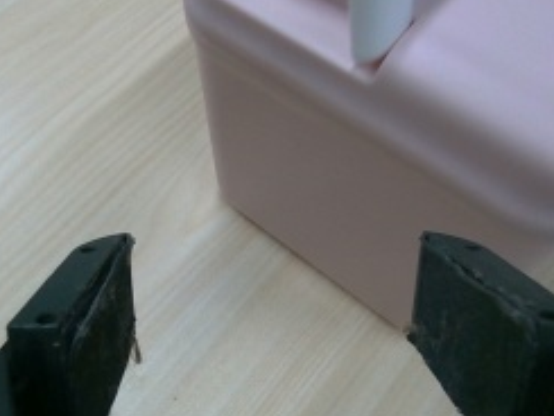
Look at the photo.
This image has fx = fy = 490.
- distance camera to the box at [437, 130] (m): 0.152
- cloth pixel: no cloth in this image
